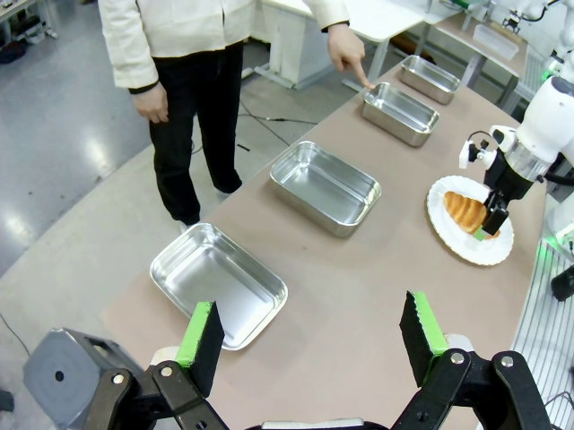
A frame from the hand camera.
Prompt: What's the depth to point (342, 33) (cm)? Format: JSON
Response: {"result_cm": 66.5}

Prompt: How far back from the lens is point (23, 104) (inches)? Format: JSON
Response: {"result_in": 78.0}

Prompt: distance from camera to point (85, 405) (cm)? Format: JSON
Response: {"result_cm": 68.1}

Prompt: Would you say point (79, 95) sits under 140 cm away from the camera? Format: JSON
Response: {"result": false}

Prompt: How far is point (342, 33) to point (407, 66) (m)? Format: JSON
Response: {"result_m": 0.347}

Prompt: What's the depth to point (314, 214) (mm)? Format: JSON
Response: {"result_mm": 552}

